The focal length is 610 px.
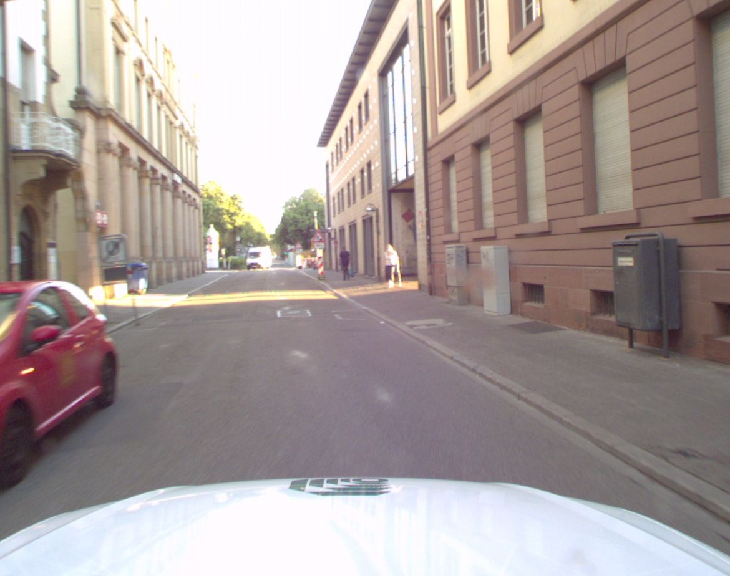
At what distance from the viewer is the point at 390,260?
24457 millimetres

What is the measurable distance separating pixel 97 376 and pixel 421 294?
46.3 ft

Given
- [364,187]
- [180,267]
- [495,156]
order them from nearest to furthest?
[495,156] → [364,187] → [180,267]

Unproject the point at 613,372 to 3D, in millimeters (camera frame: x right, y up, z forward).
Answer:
(2762, -921, 7051)

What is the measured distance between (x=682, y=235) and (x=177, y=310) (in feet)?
48.3

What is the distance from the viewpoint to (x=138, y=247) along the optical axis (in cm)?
2740

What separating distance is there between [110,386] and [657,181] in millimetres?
7225

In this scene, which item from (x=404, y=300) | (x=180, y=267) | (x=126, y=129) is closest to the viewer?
(x=404, y=300)

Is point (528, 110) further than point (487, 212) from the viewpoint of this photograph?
No

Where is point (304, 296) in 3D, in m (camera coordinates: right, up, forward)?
(-2.34, -0.28, 22.64)

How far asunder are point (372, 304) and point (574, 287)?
8.10 metres

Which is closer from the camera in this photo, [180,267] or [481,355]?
[481,355]

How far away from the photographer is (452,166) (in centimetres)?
1750

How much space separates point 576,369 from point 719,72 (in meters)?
3.84

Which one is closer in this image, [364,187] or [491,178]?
[491,178]

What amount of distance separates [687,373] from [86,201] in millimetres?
20303

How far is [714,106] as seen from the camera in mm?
7321

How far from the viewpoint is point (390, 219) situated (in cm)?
2781

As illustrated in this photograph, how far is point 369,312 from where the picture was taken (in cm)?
1618

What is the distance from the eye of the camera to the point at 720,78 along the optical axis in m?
7.18

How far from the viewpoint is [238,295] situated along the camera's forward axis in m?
23.8

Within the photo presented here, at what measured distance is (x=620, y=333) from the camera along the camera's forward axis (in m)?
9.17

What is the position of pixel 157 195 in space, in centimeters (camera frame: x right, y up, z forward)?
(-1170, 513, 3290)
